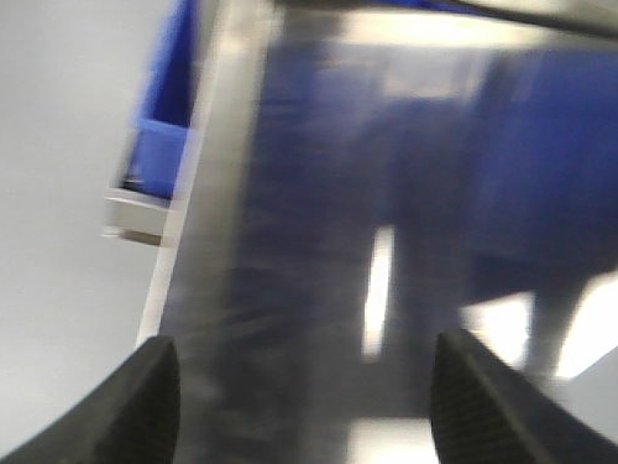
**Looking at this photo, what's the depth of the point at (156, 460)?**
10.2 cm.

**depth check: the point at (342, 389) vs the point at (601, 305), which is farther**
The point at (601, 305).

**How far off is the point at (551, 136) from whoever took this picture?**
47.9 cm.

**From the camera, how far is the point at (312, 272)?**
35.8 cm.

